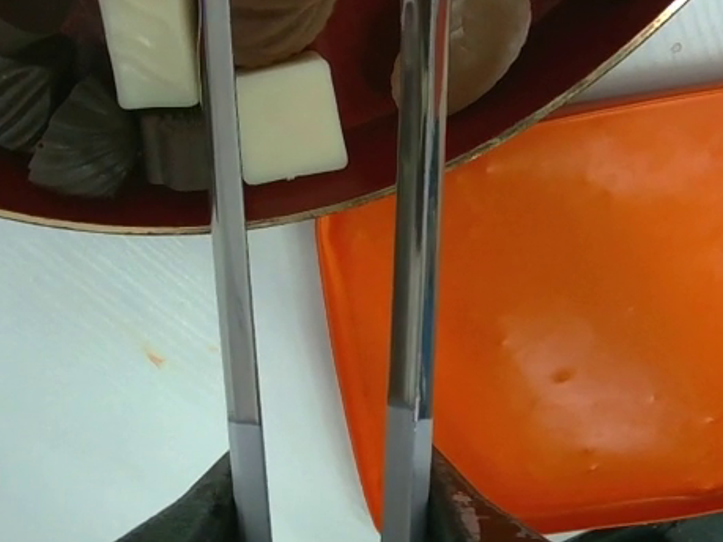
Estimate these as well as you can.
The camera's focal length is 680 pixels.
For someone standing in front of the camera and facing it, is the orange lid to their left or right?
left

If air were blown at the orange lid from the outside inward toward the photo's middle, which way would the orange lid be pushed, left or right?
left

